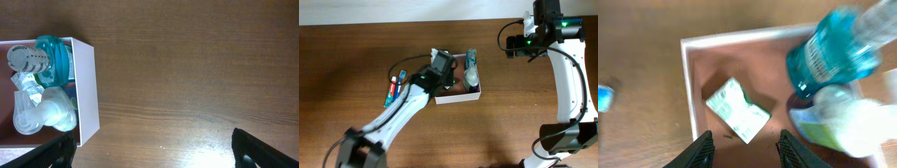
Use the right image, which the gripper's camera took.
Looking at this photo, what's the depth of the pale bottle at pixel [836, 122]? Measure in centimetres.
approx. 15.1 centimetres
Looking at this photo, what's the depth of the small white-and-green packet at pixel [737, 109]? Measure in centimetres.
approx. 21.9 centimetres
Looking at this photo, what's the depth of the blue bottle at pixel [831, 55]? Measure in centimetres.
approx. 16.1 centimetres
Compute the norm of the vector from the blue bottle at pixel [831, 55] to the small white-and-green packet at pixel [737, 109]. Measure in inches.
approx. 5.4 inches
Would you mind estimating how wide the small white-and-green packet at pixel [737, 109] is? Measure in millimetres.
approx. 47 millimetres
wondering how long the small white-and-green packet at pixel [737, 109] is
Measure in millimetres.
approx. 84 millimetres
